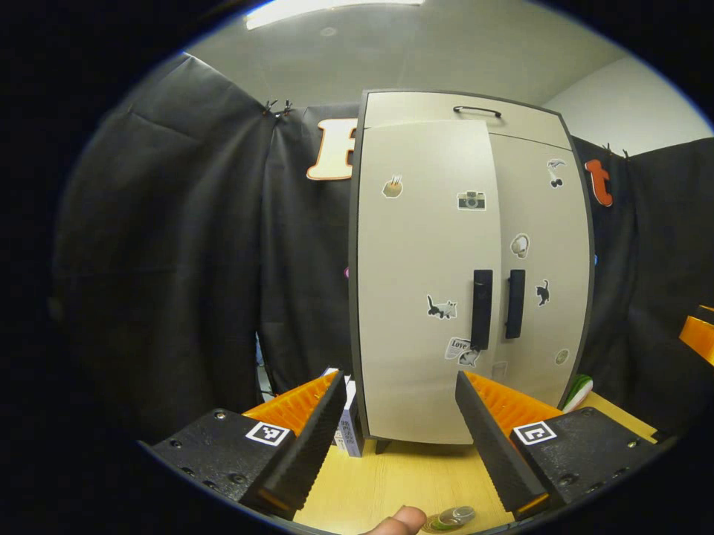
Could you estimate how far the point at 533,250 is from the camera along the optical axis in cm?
31.3

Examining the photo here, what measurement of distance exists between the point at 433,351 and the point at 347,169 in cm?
69.1

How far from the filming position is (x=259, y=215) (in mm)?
771

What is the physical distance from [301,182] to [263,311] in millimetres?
526

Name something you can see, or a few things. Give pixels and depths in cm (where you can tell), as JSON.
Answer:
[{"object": "wooden table", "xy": [403, 484]}, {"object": "small white box", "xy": [349, 423], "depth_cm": 44.8}, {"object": "pale cabinet", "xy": [447, 111], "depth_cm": 39.1}]

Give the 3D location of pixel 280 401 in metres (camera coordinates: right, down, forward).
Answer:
(-0.044, 0.078, 0.102)

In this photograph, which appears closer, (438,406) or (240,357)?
(438,406)

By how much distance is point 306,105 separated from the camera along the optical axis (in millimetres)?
789

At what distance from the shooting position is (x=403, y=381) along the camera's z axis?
0.377m

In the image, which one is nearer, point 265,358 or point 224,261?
point 224,261

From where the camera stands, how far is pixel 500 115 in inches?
14.18

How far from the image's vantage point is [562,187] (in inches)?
11.68

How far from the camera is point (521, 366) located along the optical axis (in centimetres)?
32.7

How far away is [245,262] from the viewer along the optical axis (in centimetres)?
70.2

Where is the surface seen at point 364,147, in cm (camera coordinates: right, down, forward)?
(0.3, -26.4, 40.9)

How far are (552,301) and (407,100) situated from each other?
1.877 feet

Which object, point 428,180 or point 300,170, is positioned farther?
point 300,170

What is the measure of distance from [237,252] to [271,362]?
46.1cm
